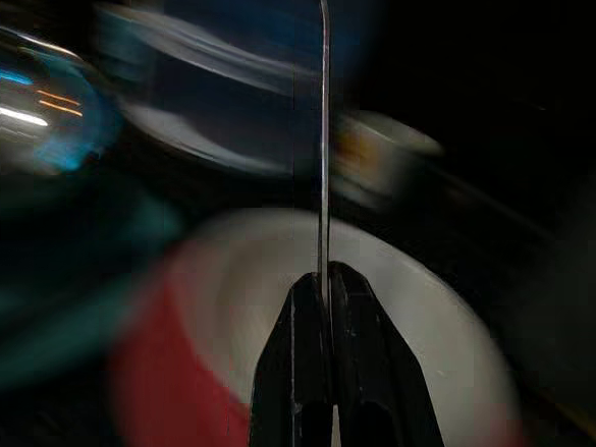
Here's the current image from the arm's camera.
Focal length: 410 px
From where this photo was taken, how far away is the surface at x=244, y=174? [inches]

16.6 inches.

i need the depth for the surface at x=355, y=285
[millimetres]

89 millimetres.

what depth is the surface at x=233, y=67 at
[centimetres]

38.6 centimetres.

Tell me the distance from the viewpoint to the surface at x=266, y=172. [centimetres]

42.9 centimetres.

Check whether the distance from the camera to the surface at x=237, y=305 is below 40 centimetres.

Yes.

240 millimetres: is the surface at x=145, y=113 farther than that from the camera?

Yes.

